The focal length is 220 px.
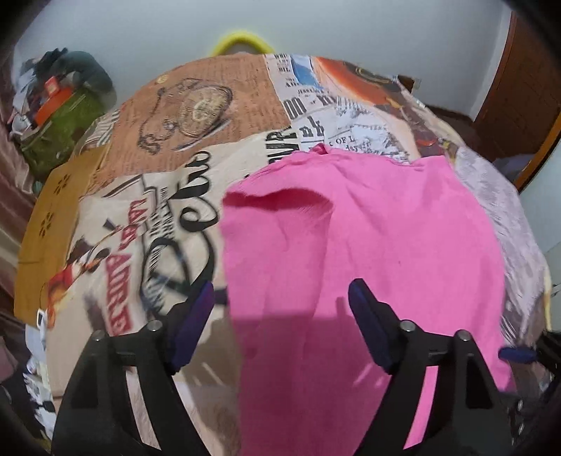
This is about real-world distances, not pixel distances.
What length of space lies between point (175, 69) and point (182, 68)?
0.078 ft

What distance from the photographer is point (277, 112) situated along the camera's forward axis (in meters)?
0.34

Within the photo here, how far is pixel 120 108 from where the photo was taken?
0.41 meters

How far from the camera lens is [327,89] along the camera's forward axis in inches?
15.88

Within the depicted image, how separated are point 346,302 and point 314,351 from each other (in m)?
0.04

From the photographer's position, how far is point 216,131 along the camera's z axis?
352 mm

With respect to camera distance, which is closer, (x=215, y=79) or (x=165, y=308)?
(x=165, y=308)

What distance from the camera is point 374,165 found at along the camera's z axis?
0.20 m

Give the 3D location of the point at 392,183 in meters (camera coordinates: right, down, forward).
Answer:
(0.108, -0.041, 0.187)

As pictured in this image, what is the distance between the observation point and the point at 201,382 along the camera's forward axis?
125 millimetres

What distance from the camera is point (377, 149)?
0.792 feet

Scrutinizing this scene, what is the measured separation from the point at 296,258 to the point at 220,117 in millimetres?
324

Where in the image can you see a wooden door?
(526,70)

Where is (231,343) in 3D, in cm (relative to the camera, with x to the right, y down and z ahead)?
(-3.7, 8.8, 14.2)

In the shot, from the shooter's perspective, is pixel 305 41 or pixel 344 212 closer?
pixel 344 212

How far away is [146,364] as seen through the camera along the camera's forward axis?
5.0 cm

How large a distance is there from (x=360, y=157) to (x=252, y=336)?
19.7cm
